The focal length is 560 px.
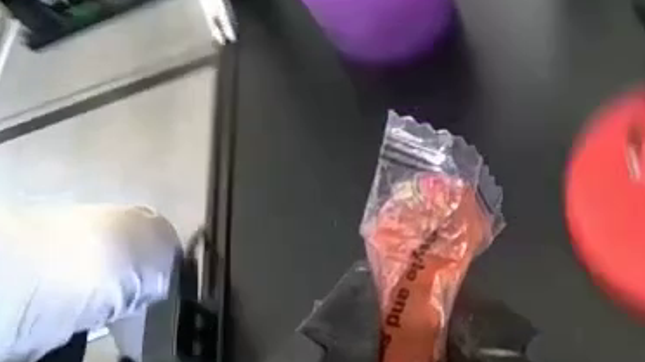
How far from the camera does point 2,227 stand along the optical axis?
0.762 metres

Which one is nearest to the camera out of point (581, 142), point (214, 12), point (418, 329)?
point (418, 329)

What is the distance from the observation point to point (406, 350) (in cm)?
8.9

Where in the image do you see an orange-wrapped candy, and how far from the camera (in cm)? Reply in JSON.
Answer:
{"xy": [420, 269], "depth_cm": 9.0}

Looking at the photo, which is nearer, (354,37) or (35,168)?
(354,37)

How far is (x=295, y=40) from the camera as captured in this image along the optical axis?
530 mm

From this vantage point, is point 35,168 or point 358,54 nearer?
point 358,54

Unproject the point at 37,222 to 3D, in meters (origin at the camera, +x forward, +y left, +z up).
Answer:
(0.767, 0.382, -0.056)

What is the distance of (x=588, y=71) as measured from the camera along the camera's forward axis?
0.385 m

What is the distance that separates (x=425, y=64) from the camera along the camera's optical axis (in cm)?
44.9

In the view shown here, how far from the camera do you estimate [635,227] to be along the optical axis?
290 millimetres

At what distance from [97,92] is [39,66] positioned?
0.509 meters

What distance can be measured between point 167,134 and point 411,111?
160.6cm

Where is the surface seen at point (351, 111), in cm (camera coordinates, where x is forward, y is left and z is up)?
(45.5, -2.4, 5.6)

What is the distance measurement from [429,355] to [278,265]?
1.050ft

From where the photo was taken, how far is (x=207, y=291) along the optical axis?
0.394 m

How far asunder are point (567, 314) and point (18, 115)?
252.5cm

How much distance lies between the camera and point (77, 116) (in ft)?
7.212
